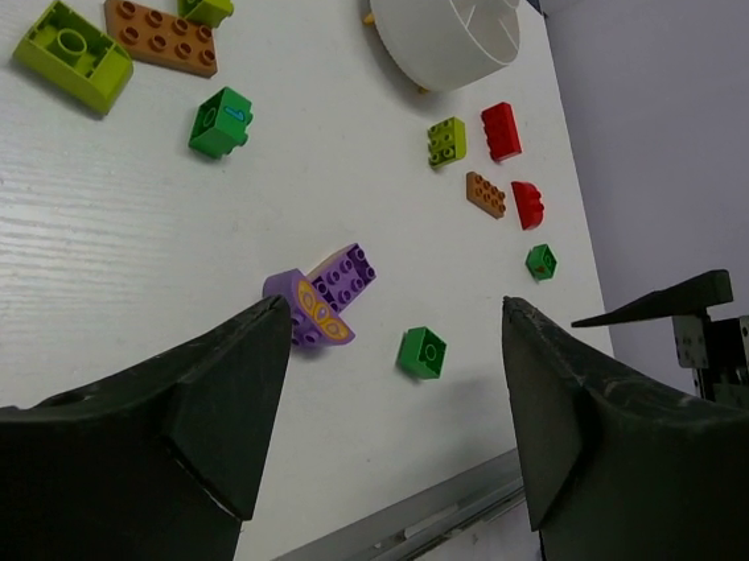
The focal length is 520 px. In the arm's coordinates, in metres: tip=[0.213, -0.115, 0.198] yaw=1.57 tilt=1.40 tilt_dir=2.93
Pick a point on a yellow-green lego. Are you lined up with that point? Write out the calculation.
Yellow-green lego: at (66, 49)
Going straight down, the gripper lands at: (111, 377)
Offset right in the picture ~ -0.067 m
Offset up in the picture ~ 0.149 m
Picture right, in the arm's axes = (cos(yaw), sin(yaw)) = (cos(1.57), sin(1.57)) = (0.001, 1.000)
Picture up, in the arm's axes = (-sin(yaw), cos(yaw)) = (-1.000, 0.001)
Move = offset right * picture right + offset up * picture up = -0.067 * (0.001, 1.000) + 0.149 * (-1.000, 0.001) = (-0.149, -0.067) m
Target = tip + move = (0.213, -0.115) + (-0.149, -0.067) = (0.064, -0.182) m
Length of the move = sqrt((-0.149)**2 + (-0.067)**2) = 0.163 m
Lined up (within 0.02 m)? 0.163 >= 0.02, so no
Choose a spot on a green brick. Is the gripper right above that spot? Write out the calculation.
Green brick: at (420, 350)
Going straight down, the gripper lands at: (111, 377)
Offset right in the picture ~ 0.222 m
Offset up in the picture ~ 0.051 m
Picture right, in the arm's axes = (cos(yaw), sin(yaw)) = (cos(1.57), sin(1.57)) = (0.001, 1.000)
Picture up, in the arm's axes = (-sin(yaw), cos(yaw)) = (-1.000, 0.001)
Move = offset right * picture right + offset up * picture up = 0.222 * (0.001, 1.000) + 0.051 * (-1.000, 0.001) = (-0.051, 0.222) m
Target = tip + move = (0.213, -0.115) + (-0.051, 0.222) = (0.162, 0.107) m
Length of the move = sqrt((-0.051)**2 + 0.222**2) = 0.228 m
Lined up (within 0.02 m)? 0.228 >= 0.02, so no
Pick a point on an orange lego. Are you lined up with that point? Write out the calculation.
Orange lego: at (156, 38)
Going straight down, the gripper lands at: (111, 377)
Offset right in the picture ~ -0.027 m, after correcting for the viewing angle (in raw pixels, the point is right of the landing spot)
Offset up in the picture ~ 0.195 m
Picture right, in the arm's axes = (cos(yaw), sin(yaw)) = (cos(1.57), sin(1.57)) = (0.001, 1.000)
Picture up, in the arm's axes = (-sin(yaw), cos(yaw)) = (-1.000, 0.001)
Move = offset right * picture right + offset up * picture up = -0.027 * (0.001, 1.000) + 0.195 * (-1.000, 0.001) = (-0.195, -0.027) m
Target = tip + move = (0.213, -0.115) + (-0.195, -0.027) = (0.018, -0.142) m
Length of the move = sqrt((-0.195)**2 + (-0.027)**2) = 0.197 m
Lined up (within 0.02 m)? 0.197 >= 0.02, so no
